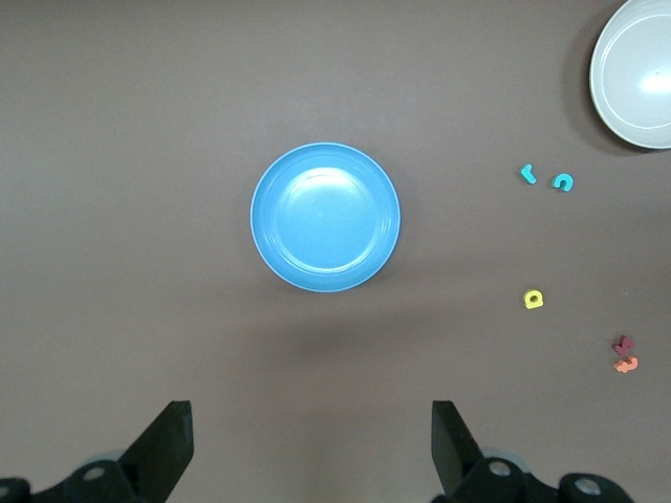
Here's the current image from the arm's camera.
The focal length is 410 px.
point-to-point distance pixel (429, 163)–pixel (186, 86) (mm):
339
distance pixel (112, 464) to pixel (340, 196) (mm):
468
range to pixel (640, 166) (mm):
549
